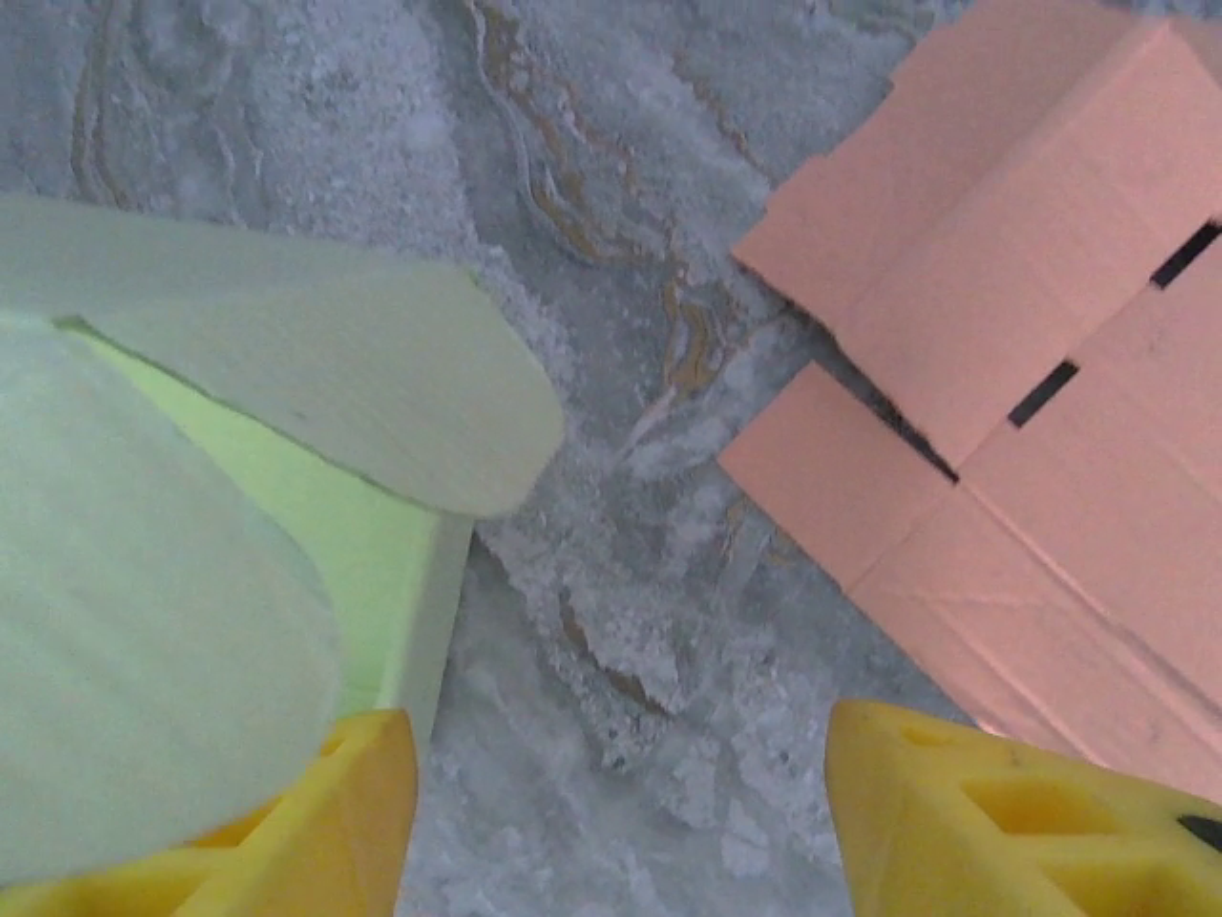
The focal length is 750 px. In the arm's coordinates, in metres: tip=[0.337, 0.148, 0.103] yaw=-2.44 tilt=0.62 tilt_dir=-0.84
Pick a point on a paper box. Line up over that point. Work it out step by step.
Paper box: at (999, 249)
Where the gripper would land: (628, 672)
Error right in the picture ≈ 0.086 m
Error up in the picture ≈ 0.095 m
Picture right, in the arm's axes = (cos(yaw), sin(yaw)) = (cos(-2.44), sin(-2.44)) = (-0.764, -0.645)
Picture up, in the arm's axes = (-sin(yaw), cos(yaw)) = (0.645, -0.764)
Move = error right × picture right + error up × picture up = 0.086 × (-0.764, -0.645) + 0.095 × (0.645, -0.764) = (-0.004, -0.128) m
Goal = tip + move = (0.337, 0.148) + (-0.004, -0.128) = (0.333, 0.020) m
Length of the move = √((-0.004)² + (-0.128)²) = 0.128 m
Lined up before the move (within 0.02 m)? 0.128 ≥ 0.02, so no
